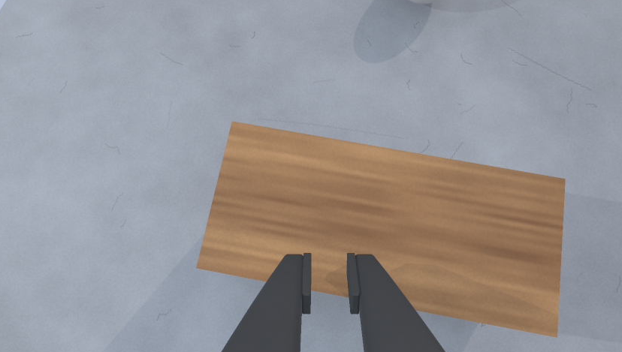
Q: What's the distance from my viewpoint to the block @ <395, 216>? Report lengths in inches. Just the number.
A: 5.9
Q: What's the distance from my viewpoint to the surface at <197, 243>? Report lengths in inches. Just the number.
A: 8.5
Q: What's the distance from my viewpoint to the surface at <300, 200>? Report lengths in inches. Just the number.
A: 5.9
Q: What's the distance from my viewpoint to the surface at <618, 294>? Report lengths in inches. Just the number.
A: 8.2
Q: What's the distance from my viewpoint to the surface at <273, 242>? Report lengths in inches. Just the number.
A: 5.8
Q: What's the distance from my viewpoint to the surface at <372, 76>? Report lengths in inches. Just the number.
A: 9.3
